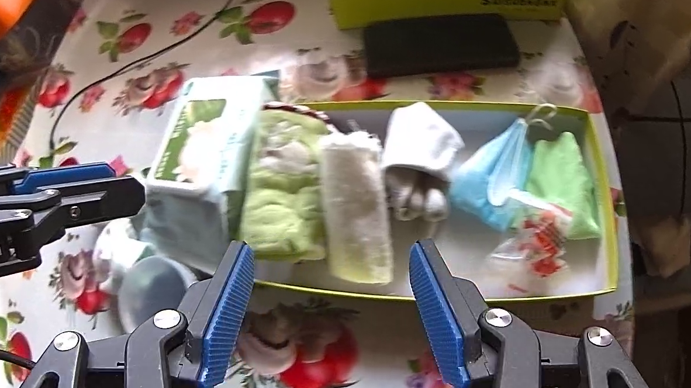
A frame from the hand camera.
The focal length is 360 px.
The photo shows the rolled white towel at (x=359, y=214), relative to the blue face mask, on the left.
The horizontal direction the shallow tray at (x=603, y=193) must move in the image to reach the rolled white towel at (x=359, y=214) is left.
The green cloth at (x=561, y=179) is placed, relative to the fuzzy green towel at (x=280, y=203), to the right in this shot.
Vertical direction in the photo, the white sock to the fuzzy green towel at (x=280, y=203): down.
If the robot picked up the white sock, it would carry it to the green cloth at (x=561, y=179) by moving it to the right in the frame.
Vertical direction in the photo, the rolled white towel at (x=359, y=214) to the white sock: up.
